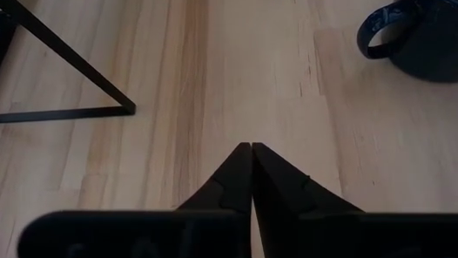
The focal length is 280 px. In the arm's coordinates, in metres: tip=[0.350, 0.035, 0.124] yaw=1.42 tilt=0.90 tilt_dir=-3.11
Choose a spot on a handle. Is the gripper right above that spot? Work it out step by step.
Handle: at (403, 10)
Going straight down, the gripper lands at: (281, 215)
Error right in the image ~ 0.102 m
Error up in the image ~ 0.120 m
Image right, in the arm's axes = (cos(yaw), sin(yaw)) = (cos(1.42), sin(1.42)) = (0.150, 0.989)
Image up, in the arm's axes = (-sin(yaw), cos(yaw)) = (-0.989, 0.150)
Move = error right * image right + error up * image up = 0.102 * (0.150, 0.989) + 0.120 * (-0.989, 0.150) = (-0.103, 0.119) m
Goal = tip + move = (0.350, 0.035) + (-0.103, 0.119) = (0.247, 0.154) m
Distance to move = sqrt((-0.103)**2 + 0.119**2) = 0.157 m
Lined up (within 0.02 m)? 0.157 >= 0.02, so no
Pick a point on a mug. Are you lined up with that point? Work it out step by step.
Mug: at (441, 23)
Going straight down, the gripper lands at: (281, 215)
Error right in the image ~ 0.120 m
Error up in the image ~ 0.102 m
Image right, in the arm's axes = (cos(yaw), sin(yaw)) = (cos(1.42), sin(1.42)) = (0.150, 0.989)
Image up, in the arm's axes = (-sin(yaw), cos(yaw)) = (-0.989, 0.150)
Move = error right * image right + error up * image up = 0.120 * (0.150, 0.989) + 0.102 * (-0.989, 0.150) = (-0.083, 0.134) m
Goal = tip + move = (0.350, 0.035) + (-0.083, 0.134) = (0.267, 0.169) m
Distance to move = sqrt((-0.083)**2 + 0.134**2) = 0.158 m
Lined up (within 0.02 m)? 0.158 >= 0.02, so no
